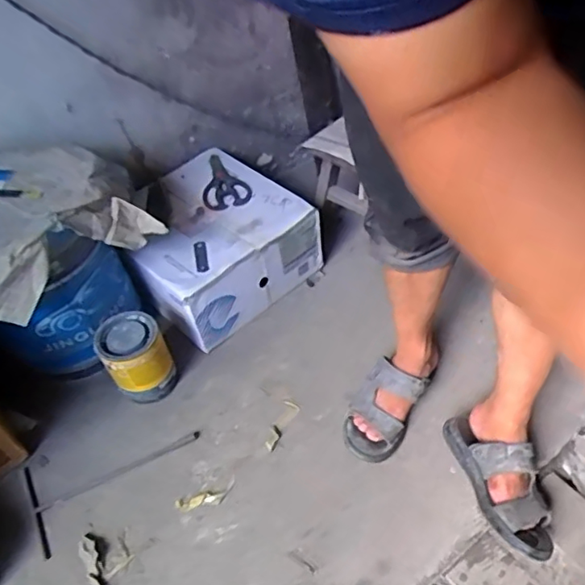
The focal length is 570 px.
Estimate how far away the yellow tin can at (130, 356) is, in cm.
102.5
